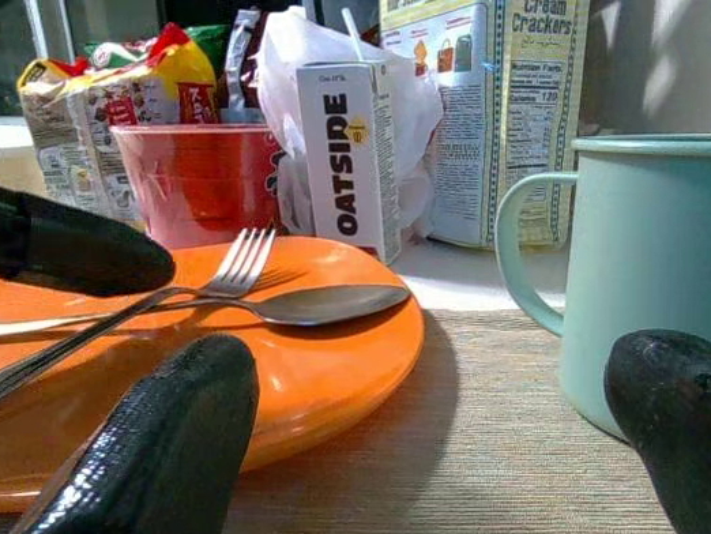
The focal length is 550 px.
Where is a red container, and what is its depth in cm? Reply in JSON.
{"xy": [202, 177], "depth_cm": 33.6}
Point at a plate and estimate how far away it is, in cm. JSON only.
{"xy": [326, 375], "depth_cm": 17.4}
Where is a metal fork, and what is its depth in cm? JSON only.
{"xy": [244, 262], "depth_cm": 28.2}
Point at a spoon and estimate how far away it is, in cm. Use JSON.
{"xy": [323, 305], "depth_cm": 22.2}
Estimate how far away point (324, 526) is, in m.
0.122
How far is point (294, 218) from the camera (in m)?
0.356
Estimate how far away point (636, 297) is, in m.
0.138
